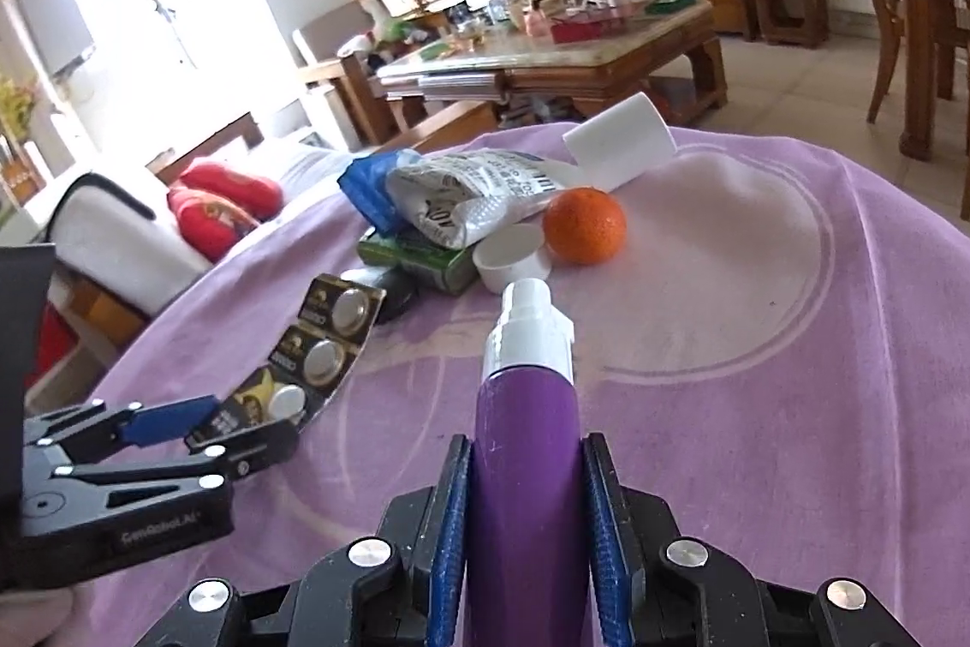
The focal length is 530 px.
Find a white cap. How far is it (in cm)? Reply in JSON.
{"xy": [533, 332], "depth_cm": 12.9}
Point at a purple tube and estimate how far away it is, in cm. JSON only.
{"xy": [528, 619], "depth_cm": 8.3}
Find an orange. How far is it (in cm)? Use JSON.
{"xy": [586, 224], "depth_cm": 23.0}
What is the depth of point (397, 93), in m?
2.248
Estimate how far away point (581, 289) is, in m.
0.236
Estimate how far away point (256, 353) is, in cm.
28.7
